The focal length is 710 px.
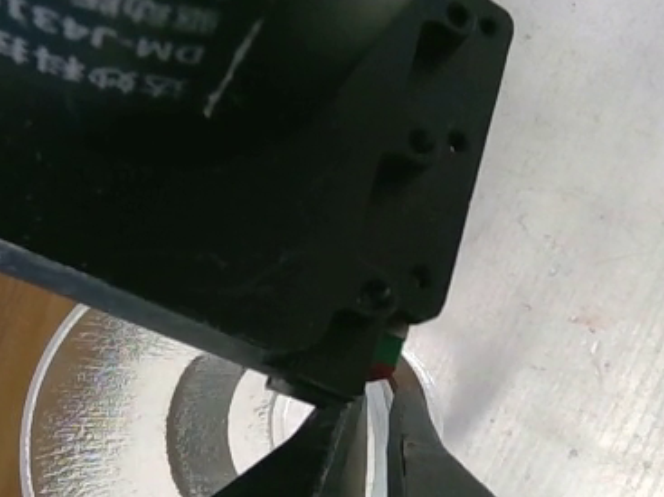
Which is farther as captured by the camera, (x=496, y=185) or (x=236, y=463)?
(x=236, y=463)

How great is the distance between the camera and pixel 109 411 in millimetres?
317

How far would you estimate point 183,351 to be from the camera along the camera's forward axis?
1.030ft

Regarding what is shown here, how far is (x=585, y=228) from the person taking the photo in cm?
26.5

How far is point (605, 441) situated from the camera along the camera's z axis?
262mm

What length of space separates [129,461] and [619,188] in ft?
0.78

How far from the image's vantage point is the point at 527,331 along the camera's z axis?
0.892ft

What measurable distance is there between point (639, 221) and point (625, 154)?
2.6 centimetres

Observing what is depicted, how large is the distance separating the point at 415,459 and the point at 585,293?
19.0 centimetres

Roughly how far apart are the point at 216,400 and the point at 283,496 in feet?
0.78

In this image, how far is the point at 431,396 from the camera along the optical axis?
0.930 ft

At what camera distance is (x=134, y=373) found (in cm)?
31.7

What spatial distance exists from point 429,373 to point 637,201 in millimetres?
104

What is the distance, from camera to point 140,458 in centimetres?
31.9

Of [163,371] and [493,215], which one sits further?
[163,371]

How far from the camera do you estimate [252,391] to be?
1.015 feet

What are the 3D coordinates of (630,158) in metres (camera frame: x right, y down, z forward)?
(0.112, -0.034, 0.260)

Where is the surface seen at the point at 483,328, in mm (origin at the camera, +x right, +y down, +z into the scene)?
(60, 31, 277)

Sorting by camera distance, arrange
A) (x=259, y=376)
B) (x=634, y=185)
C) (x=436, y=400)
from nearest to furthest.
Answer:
(x=634, y=185) < (x=436, y=400) < (x=259, y=376)

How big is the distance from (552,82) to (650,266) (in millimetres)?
79

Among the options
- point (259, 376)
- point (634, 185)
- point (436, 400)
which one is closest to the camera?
point (634, 185)

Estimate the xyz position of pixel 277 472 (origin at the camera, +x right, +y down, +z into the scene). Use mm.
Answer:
(-7, 30, 93)
